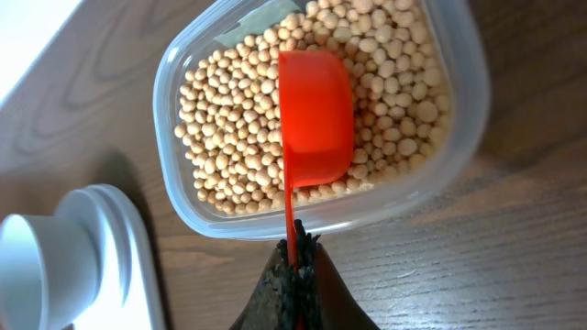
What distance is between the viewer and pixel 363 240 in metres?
0.184

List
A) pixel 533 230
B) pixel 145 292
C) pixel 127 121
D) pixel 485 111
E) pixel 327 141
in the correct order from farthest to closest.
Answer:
1. pixel 127 121
2. pixel 145 292
3. pixel 533 230
4. pixel 327 141
5. pixel 485 111

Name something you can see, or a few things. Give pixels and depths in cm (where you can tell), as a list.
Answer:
- clear plastic tub (468, 110)
- red scoop (316, 110): 11.7 cm

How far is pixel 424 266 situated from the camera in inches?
6.54

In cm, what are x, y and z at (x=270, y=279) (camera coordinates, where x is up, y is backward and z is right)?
(-3.0, -7.8, -0.5)

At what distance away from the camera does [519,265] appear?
0.143m

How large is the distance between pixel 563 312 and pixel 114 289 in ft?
1.056

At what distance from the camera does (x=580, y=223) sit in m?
0.132

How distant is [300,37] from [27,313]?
1.201ft

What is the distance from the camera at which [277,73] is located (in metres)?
0.154

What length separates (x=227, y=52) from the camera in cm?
16.8

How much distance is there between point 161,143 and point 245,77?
0.204 feet

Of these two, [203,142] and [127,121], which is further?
[127,121]

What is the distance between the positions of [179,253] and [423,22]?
0.863ft

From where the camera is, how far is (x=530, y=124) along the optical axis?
0.141 metres

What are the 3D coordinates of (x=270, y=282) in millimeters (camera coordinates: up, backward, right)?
(-31, -76, -5)

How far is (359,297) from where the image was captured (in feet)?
0.611

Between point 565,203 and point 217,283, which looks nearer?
point 565,203
